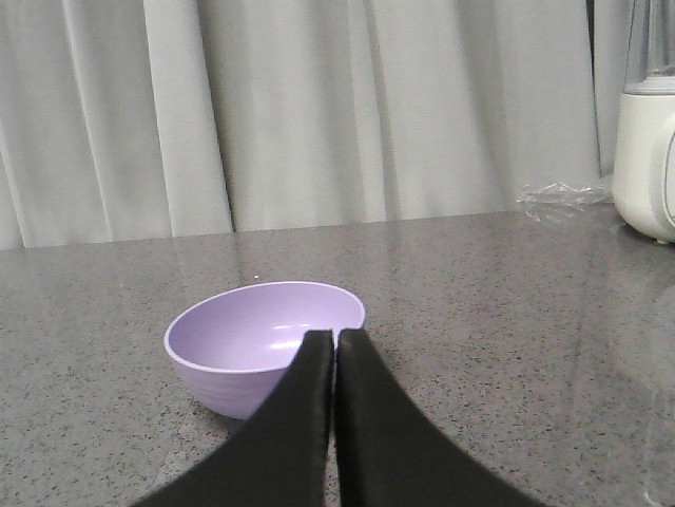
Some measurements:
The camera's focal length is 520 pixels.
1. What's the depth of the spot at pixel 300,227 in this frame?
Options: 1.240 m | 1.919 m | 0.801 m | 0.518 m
0.801 m
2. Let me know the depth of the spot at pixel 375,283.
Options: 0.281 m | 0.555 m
0.555 m
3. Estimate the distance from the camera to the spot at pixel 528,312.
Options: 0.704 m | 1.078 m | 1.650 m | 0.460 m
0.460 m
